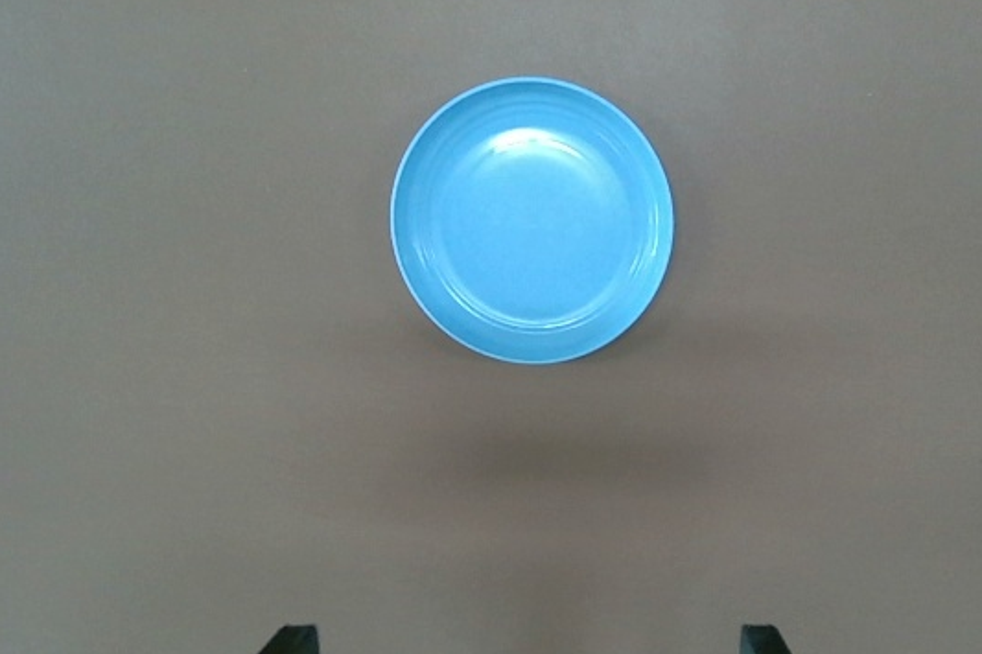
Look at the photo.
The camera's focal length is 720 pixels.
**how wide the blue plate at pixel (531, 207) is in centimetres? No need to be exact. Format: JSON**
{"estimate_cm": 20}

